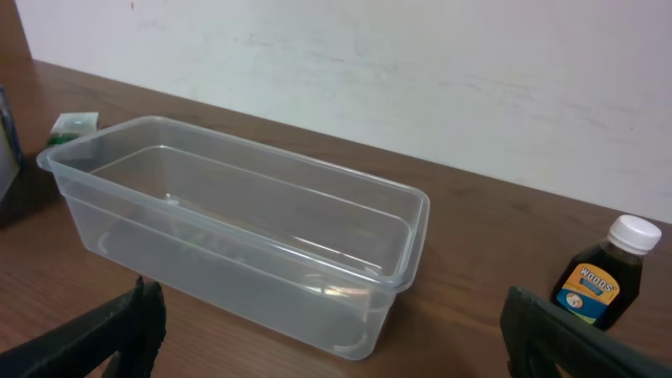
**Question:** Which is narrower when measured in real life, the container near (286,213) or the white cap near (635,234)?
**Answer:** white cap

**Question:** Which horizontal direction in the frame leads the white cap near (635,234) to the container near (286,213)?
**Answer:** left

